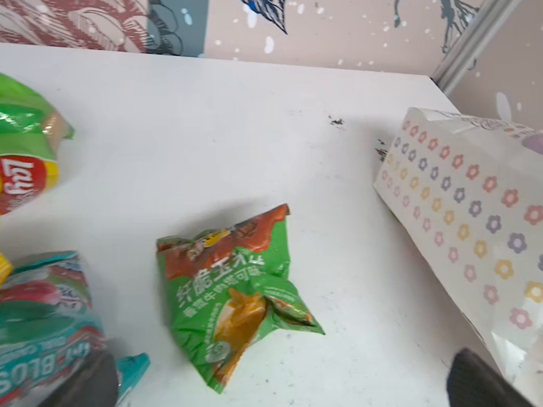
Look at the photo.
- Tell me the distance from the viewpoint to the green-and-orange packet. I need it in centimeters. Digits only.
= 27.4
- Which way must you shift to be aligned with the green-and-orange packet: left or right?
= left
